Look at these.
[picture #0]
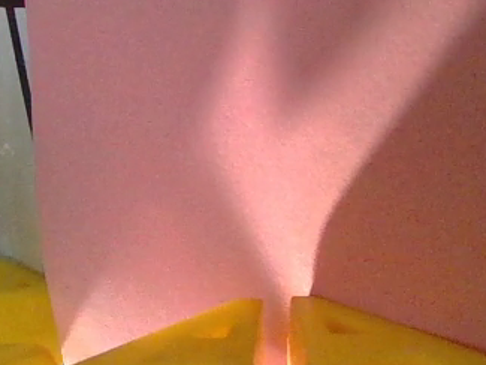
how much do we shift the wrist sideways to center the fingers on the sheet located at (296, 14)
0.002 m to the right.
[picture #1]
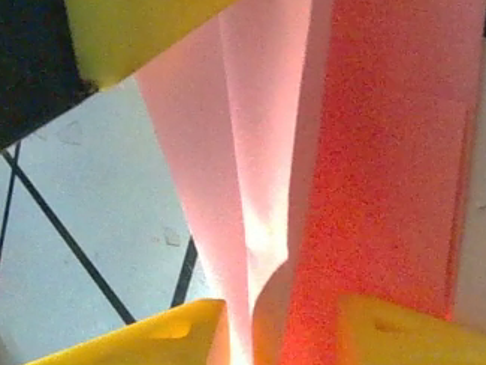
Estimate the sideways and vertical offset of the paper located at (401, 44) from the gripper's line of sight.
0.019 m to the right, 0.040 m up.
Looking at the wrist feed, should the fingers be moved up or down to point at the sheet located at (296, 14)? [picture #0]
Up.
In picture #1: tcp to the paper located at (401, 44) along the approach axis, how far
0.020 m.
